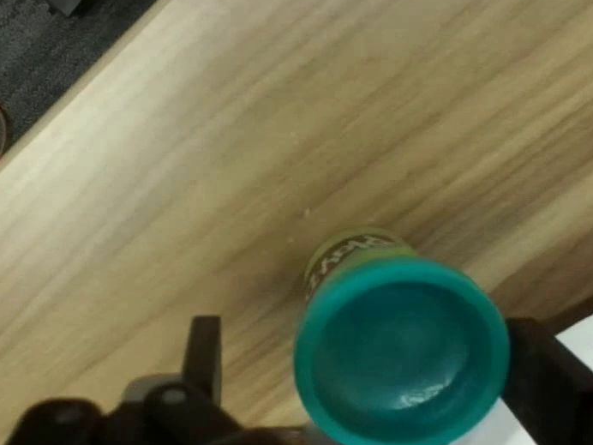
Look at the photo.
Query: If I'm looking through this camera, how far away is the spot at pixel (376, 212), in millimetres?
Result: 194 millimetres
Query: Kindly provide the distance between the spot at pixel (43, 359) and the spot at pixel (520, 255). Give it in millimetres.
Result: 157 millimetres
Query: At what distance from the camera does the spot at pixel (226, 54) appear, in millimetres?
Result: 179 millimetres
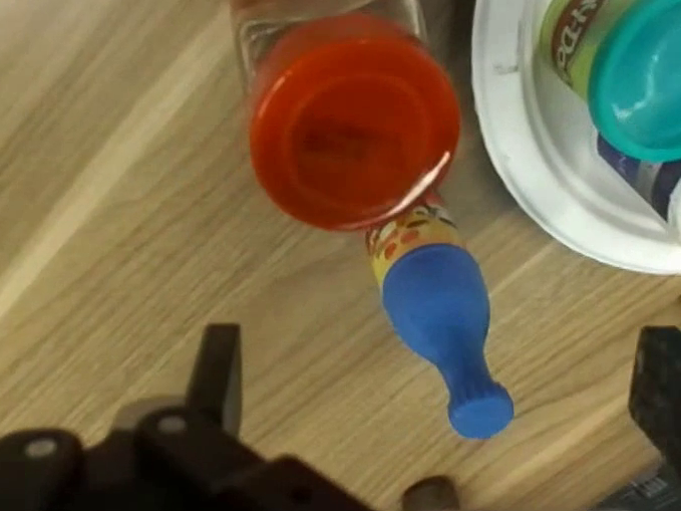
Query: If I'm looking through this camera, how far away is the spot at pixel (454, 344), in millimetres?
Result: 212 millimetres
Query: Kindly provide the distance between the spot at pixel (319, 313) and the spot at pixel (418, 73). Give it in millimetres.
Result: 180 millimetres
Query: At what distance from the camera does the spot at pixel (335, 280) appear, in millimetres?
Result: 303 millimetres
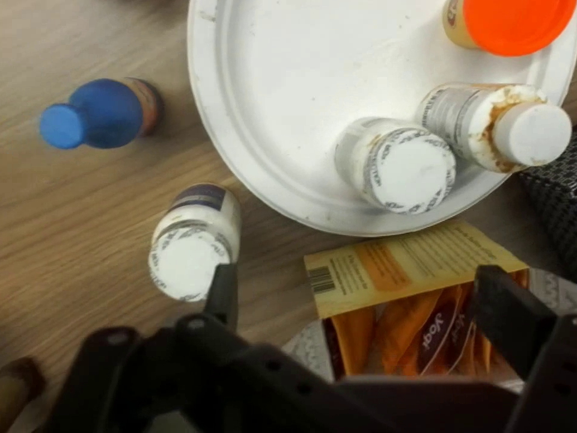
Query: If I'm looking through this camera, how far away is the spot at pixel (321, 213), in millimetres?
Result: 272 millimetres
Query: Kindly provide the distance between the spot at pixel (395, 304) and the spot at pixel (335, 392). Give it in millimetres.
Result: 197 millimetres
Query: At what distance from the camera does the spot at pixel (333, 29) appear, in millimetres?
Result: 259 millimetres
